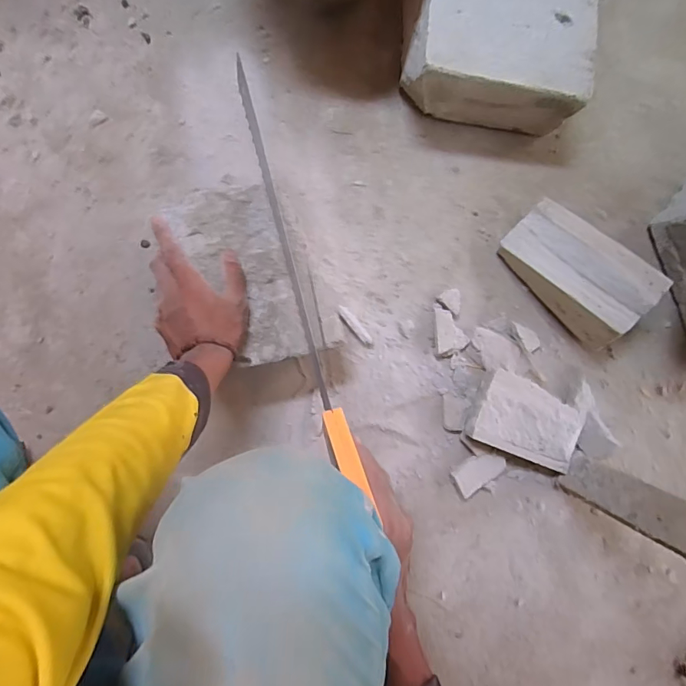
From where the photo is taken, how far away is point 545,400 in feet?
1.98

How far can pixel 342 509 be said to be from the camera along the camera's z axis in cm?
23.3

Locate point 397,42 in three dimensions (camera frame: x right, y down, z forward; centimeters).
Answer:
(7.6, -42.0, 61.8)

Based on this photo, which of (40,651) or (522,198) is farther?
(522,198)

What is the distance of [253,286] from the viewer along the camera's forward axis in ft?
1.62

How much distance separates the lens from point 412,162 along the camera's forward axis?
2.022ft

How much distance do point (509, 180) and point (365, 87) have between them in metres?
0.24

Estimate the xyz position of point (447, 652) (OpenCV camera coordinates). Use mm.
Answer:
(154, 456, 650)

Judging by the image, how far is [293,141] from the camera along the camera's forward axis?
1.896 ft

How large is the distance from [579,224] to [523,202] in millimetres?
86

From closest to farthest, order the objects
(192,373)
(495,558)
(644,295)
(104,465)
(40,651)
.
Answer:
(40,651)
(104,465)
(192,373)
(644,295)
(495,558)

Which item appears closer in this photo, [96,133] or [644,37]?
[96,133]

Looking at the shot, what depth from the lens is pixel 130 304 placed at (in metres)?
0.57

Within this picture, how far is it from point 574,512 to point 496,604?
0.572 ft

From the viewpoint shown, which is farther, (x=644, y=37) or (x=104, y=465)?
(x=644, y=37)

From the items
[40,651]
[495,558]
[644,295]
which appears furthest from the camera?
[495,558]

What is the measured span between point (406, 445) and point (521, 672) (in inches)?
14.93

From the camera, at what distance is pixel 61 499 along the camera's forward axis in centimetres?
23.1

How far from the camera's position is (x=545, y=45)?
0.55 metres

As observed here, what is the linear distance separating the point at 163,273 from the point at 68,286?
0.580 ft

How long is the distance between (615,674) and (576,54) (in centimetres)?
88.0

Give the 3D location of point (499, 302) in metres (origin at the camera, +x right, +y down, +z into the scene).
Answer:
(0.225, -0.058, 0.637)

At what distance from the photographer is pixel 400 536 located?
0.39m
